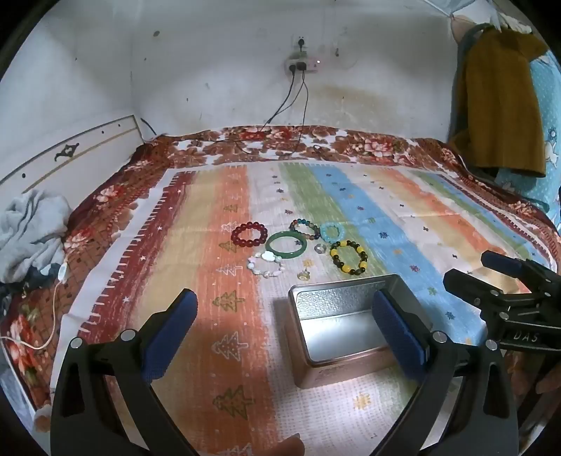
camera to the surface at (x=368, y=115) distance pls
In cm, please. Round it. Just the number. 111
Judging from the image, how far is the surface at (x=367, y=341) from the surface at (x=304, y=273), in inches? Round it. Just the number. 6
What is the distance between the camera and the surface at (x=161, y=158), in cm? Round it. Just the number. 82
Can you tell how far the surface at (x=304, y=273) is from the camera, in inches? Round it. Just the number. 13
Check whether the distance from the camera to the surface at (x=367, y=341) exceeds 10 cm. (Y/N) Y
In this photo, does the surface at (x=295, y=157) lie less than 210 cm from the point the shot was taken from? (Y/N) Y
